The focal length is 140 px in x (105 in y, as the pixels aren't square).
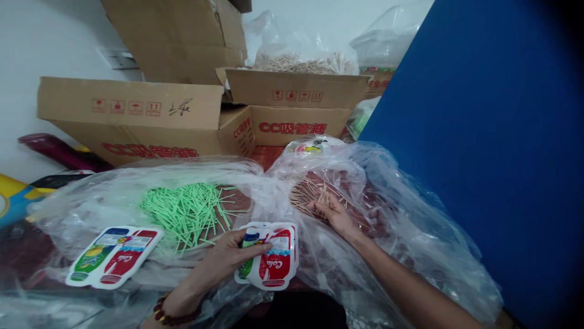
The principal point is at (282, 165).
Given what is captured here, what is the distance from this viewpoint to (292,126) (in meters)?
0.63

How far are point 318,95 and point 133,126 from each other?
0.58m

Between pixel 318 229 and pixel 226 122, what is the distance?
0.44 meters

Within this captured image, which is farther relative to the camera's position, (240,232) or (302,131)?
(302,131)

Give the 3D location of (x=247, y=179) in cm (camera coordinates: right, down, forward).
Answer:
(-9.7, 5.0, 39.8)

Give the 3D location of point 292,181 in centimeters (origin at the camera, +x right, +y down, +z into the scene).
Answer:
(2.9, 6.3, 44.1)

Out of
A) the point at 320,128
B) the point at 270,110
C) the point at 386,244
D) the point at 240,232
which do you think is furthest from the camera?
the point at 320,128

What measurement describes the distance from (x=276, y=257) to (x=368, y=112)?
0.69 metres

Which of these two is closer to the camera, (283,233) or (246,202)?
(283,233)

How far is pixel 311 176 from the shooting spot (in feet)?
1.85

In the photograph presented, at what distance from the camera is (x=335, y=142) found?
0.58 meters

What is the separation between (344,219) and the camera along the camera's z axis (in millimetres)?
322

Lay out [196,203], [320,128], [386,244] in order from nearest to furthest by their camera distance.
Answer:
[386,244] → [196,203] → [320,128]

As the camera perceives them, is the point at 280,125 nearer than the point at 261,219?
No

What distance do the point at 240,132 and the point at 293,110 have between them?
0.819 ft

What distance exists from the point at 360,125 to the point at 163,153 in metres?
0.75

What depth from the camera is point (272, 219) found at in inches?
14.57

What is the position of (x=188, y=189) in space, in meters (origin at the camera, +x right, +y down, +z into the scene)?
(-0.302, 0.104, 0.459)

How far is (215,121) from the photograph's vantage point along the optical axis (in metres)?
0.35

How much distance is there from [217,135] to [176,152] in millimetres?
170

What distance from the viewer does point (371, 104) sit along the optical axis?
574 mm

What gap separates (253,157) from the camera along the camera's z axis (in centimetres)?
65.6

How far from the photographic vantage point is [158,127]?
367mm
